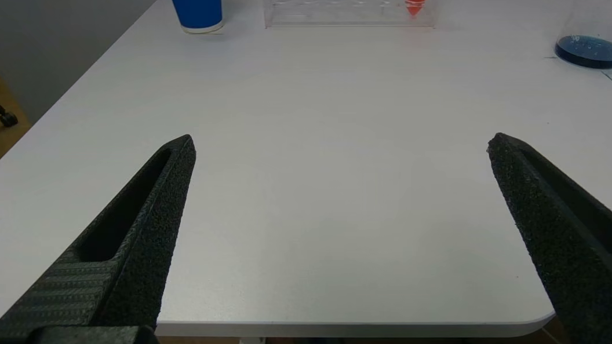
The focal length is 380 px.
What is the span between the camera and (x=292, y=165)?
0.31 m

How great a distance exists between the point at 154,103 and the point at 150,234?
32.8 cm

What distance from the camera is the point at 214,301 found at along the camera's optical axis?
0.22 metres

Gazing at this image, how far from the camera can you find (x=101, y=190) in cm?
29.2

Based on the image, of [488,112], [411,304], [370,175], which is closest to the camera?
[411,304]

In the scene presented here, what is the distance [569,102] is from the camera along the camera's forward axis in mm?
365

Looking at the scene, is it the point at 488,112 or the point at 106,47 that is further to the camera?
the point at 106,47

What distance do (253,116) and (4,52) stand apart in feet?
2.60

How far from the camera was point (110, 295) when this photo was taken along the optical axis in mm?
70

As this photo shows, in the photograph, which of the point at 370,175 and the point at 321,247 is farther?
the point at 370,175

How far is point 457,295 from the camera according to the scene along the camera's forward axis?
8.69 inches

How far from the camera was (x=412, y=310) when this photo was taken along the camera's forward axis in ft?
0.71

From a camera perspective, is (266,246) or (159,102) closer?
(266,246)

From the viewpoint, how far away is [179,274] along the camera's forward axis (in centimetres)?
23.8

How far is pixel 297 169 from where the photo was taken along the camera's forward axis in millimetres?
305

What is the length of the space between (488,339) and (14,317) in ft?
0.77

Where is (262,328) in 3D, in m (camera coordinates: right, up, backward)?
(-0.024, -0.088, -0.215)

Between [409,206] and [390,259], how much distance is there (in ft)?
0.16

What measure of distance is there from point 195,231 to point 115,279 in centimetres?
19.4

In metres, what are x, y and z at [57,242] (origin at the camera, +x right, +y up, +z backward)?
(-0.169, -0.048, -0.259)

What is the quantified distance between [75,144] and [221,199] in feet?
0.52

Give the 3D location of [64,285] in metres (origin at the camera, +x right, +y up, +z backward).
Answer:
(-0.045, -0.021, -0.071)

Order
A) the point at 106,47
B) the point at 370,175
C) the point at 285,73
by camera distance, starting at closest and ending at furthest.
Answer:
the point at 370,175
the point at 285,73
the point at 106,47
